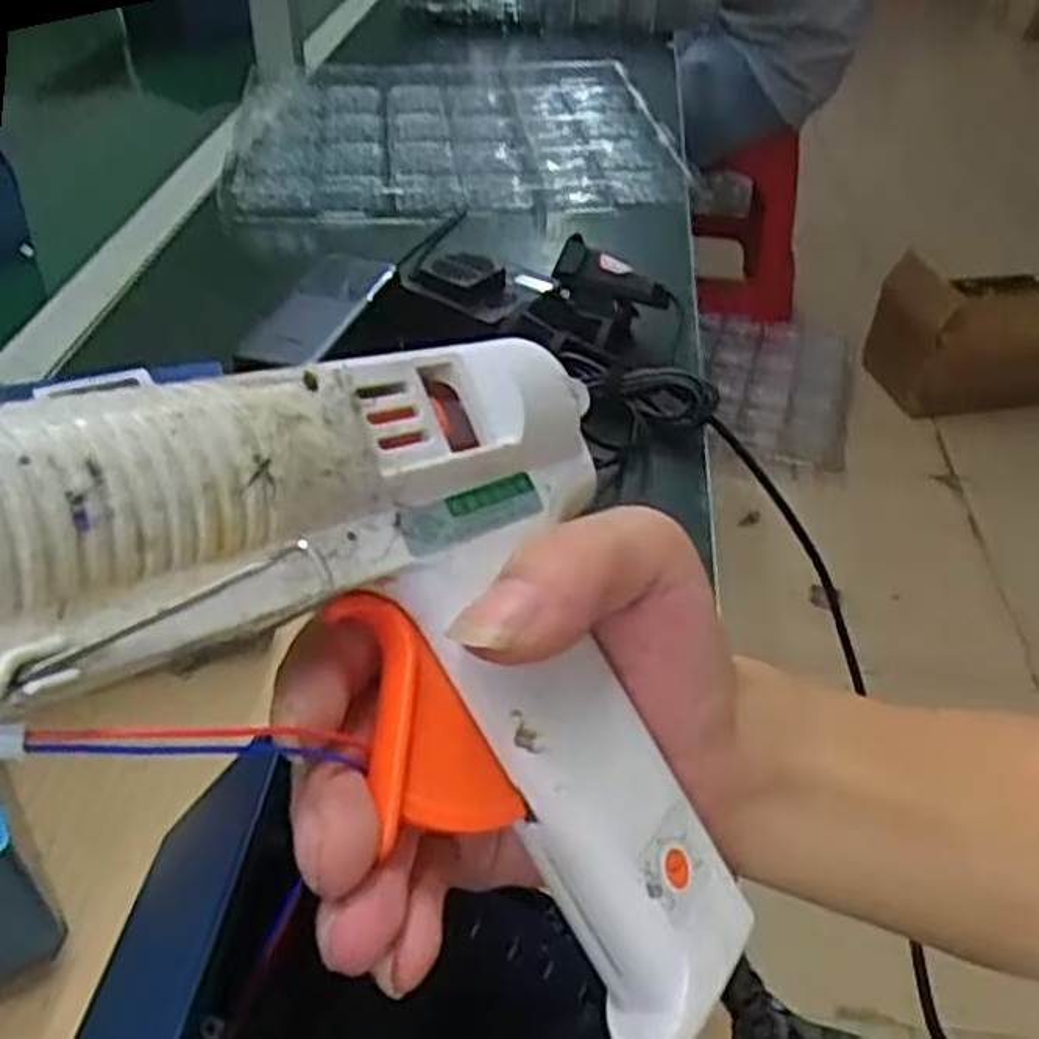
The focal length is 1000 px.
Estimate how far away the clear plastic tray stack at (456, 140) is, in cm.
93.1
